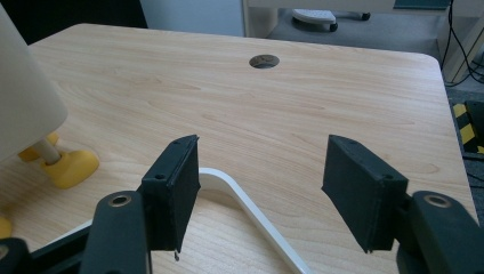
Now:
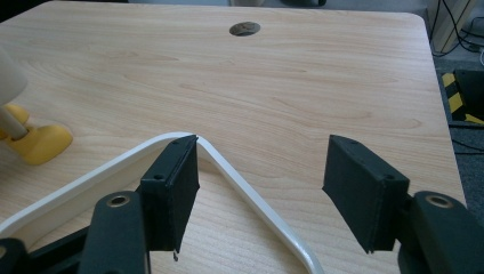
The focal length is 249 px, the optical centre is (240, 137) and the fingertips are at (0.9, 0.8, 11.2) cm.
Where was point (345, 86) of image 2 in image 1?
[363, 125]
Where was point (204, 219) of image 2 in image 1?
[227, 256]
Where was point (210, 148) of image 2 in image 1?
[231, 181]
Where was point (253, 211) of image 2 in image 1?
[274, 250]
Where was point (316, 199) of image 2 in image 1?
[336, 241]
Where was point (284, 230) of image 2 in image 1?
out of view
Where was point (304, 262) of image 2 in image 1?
out of view
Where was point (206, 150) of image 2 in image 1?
[226, 182]
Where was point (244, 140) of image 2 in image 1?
[265, 177]
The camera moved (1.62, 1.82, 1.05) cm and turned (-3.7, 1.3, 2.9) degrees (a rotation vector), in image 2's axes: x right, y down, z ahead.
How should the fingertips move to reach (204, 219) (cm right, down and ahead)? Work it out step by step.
Same point in image 1: (227, 256)
Lens distortion: small
Corrected for the turn = (227, 256) rotated by (3.7, -1.3, -2.9) degrees = (227, 238)
Parallax in x = 227 - 204 = 23 px
Pixels from centre = 227 - 240 = -13 px
Depth = (focal length * move right - pixels from centre * move ahead) / parallax = (249 * 1.62 - (-13) * 1.05) / 23 = (403.38 - (-13.65)) / 23 = 417.03 / 23 = 18.1 cm
Right of the camera = (x - centre x) * depth / focal length = (204 - 240) * 18.1 / 249 = -2.6 cm
Down from the camera = (y - centre y) * depth / focal length = (219 - 137) * 18.1 / 249 = 6.0 cm
Offset = (right, down, depth) - fingertips = (-2.6, 6.0, 18.1) - (0.9, 0.8, 11.2) = (-3.5, 5.2, 6.9) cm
Between the fingers? no
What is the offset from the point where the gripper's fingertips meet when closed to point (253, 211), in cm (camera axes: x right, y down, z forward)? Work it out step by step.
Same point in image 1: (274, 250)
Lens distortion: small
Corrected for the turn = (274, 250) rotated by (3.7, -1.3, -2.9) degrees = (273, 229)
Parallax in x = 273 - 253 = 20 px
Pixels from centre = 273 - 240 = 33 px
Depth = (focal length * move right - pixels from centre * move ahead) / parallax = (249 * 1.62 - 33 * 1.05) / 20 = (403.38 - 34.65) / 20 = 368.73 / 20 = 18.4 cm
Right of the camera = (x - centre x) * depth / focal length = (253 - 240) * 18.4 / 249 = 1.0 cm
Down from the camera = (y - centre y) * depth / focal length = (211 - 137) * 18.4 / 249 = 5.5 cm
Offset = (right, down, depth) - fingertips = (1.0, 5.5, 18.4) - (0.9, 0.8, 11.2) = (0.1, 4.7, 7.2) cm
Between the fingers? no
